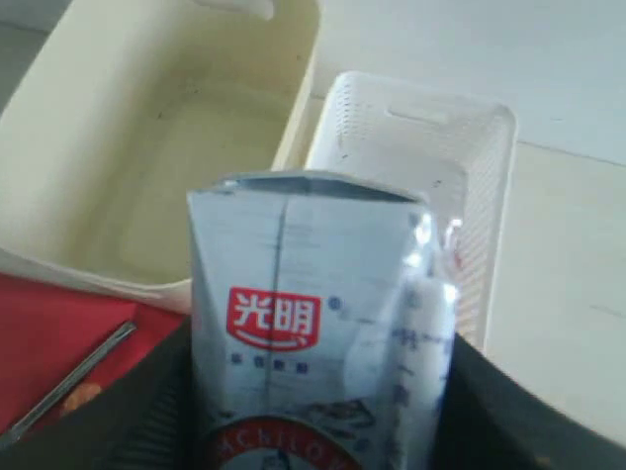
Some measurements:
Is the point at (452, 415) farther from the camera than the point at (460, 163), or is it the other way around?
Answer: That's the point at (460, 163).
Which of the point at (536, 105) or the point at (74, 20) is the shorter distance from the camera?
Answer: The point at (74, 20) is the nearer one.
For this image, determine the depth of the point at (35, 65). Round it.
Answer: Somewhere near 32 cm.
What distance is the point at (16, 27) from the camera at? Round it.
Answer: Approximately 52 cm.
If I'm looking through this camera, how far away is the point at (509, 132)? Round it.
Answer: 37 cm from the camera.
